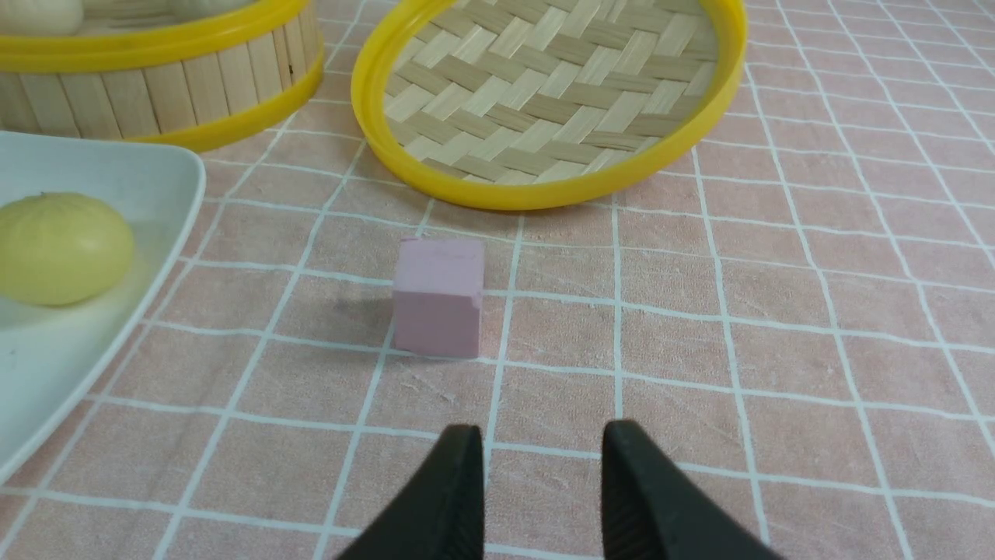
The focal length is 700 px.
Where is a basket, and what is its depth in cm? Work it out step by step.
Location: (533, 99)
Opposite edges: (354, 105), (728, 105)
Size in the image = 728 - 354 = 374 px
True size ~ 20.8 cm
Depth = focal length * true size / size in the image = 700 * 20.8 / 374 = 38.9 cm
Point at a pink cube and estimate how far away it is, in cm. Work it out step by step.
Location: (440, 263)
Opposite edges: (434, 354), (441, 239)
Size in the image = sqrt((441 - 434)**2 + (354 - 239)**2) = 115 px
True size ~ 4.7 cm
Depth = focal length * true size / size in the image = 700 * 4.7 / 115 = 28.6 cm
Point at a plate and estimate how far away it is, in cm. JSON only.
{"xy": [60, 343], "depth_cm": 27.5}
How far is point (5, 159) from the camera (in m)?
0.350
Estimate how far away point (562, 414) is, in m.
0.272
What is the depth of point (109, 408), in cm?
26.0
